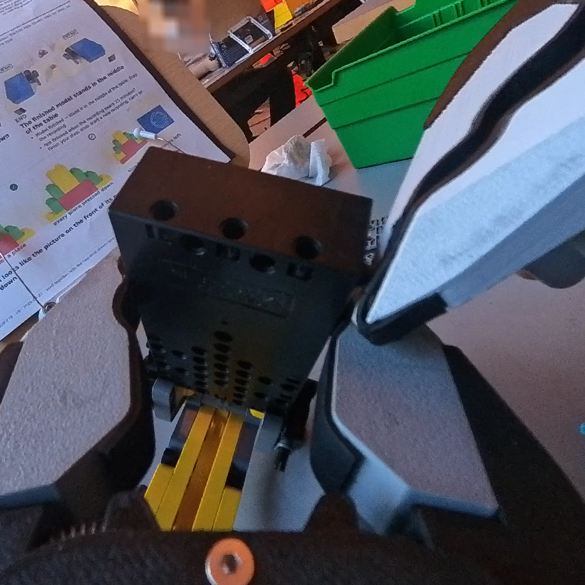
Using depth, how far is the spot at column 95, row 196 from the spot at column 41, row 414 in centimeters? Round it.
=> 34cm
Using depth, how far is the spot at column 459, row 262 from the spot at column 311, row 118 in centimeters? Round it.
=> 66cm
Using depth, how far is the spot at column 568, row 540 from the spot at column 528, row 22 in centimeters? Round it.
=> 12cm
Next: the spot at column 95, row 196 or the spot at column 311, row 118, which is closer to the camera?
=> the spot at column 95, row 196
